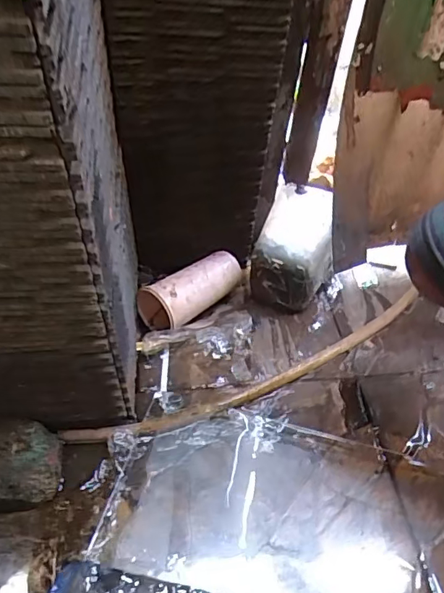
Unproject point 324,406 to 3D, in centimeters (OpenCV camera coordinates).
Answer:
(13.9, 15.5, 66.0)

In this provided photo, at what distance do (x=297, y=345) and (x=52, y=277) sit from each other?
41.6cm

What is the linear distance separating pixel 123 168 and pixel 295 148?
0.271 meters

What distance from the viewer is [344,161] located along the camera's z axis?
0.745m

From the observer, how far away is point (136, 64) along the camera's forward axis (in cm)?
60.2

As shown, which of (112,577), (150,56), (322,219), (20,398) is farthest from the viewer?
(322,219)

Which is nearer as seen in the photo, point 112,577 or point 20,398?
point 112,577

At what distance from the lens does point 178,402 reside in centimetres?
63.5

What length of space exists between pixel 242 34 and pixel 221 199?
204 mm

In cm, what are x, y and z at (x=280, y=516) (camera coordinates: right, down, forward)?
(6.8, 25.9, 54.3)

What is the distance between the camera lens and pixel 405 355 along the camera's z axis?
0.740 m

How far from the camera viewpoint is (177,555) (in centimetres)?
49.9

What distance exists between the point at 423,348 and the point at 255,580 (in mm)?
435

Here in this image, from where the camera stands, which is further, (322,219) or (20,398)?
(322,219)

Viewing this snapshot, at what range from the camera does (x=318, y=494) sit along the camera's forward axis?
56.6 cm

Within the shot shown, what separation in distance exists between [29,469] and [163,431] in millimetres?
165

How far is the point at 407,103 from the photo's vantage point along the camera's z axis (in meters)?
0.713

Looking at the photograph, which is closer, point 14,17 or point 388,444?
point 14,17

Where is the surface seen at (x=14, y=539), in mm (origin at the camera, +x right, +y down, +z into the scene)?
(-229, 269, 506)

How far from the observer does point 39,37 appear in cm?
30.1

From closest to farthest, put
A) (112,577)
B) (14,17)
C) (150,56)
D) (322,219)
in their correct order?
(14,17)
(112,577)
(150,56)
(322,219)

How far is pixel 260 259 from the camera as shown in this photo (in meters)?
0.754

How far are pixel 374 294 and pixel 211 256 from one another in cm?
27.5
